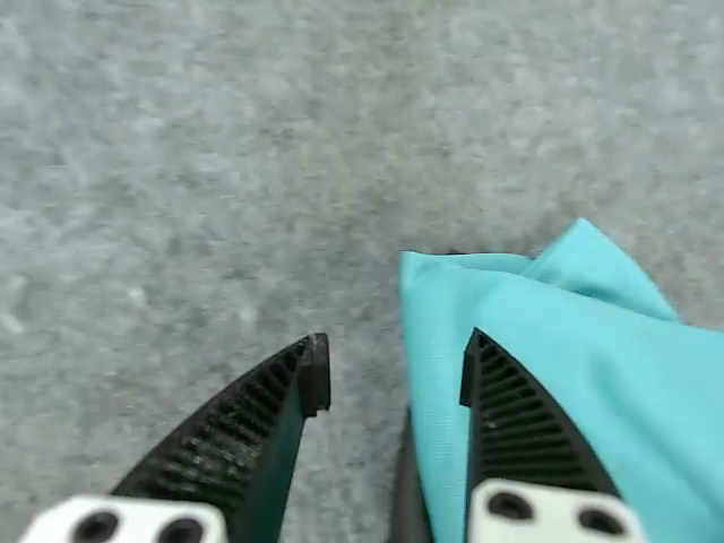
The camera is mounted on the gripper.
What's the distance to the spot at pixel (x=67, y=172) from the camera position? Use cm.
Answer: Roughly 16.9 cm.
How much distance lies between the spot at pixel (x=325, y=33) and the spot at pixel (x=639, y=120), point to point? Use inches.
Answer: Roughly 6.5 in.
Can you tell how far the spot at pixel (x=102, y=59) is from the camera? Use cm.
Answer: Roughly 17.5 cm.
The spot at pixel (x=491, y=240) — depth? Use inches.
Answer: Roughly 8.8 in.
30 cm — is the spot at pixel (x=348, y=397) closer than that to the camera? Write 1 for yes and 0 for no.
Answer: 1
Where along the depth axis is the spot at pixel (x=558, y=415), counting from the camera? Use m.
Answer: Roughly 0.095 m.
